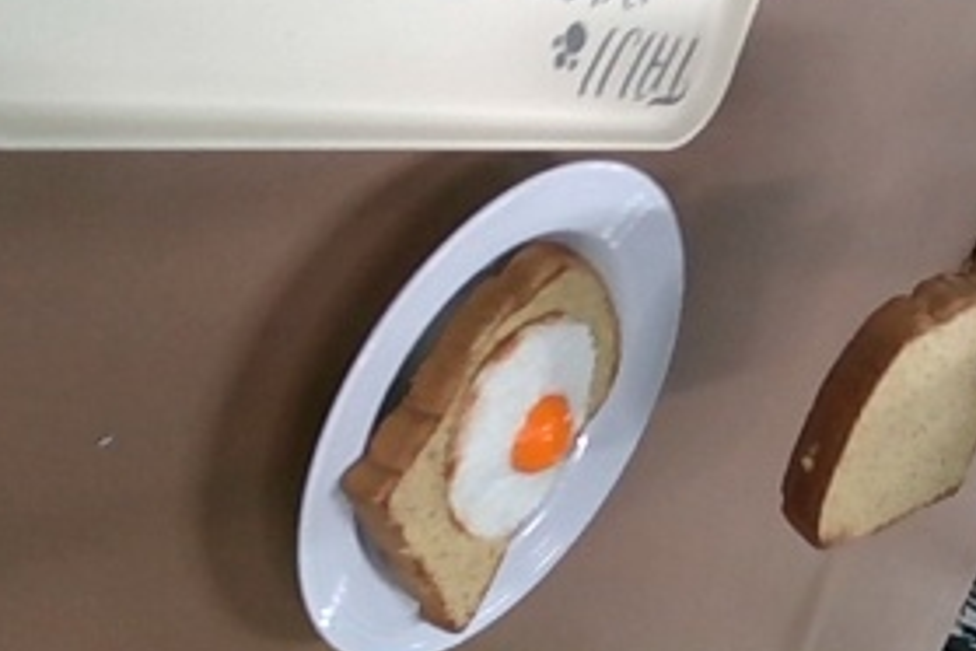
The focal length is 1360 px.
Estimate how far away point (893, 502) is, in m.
0.684
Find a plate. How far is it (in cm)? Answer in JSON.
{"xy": [603, 211], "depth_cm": 53.3}
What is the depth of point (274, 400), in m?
0.470
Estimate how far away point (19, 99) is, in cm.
34.0
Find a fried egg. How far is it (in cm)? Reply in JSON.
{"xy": [522, 414], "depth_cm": 50.7}
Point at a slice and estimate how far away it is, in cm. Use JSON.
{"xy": [432, 467], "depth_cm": 48.3}
